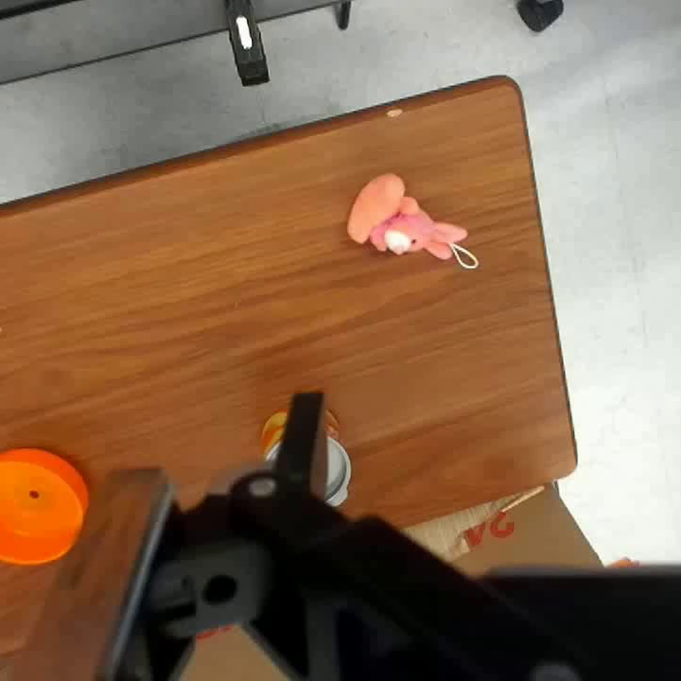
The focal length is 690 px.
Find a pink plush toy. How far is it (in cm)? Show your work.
Pixel: (390, 220)
Endpoints: (355, 201), (462, 239)
Size in the image = sqrt((462 - 355)^2 + (239 - 201)^2) = 114 px
Real size: about 8.3 cm
Depth = focal length * real size / size in the image = 690 * 8.3 / 114 = 50.2 cm
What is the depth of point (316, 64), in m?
1.116
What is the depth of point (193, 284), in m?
0.498
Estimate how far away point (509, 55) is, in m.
1.169
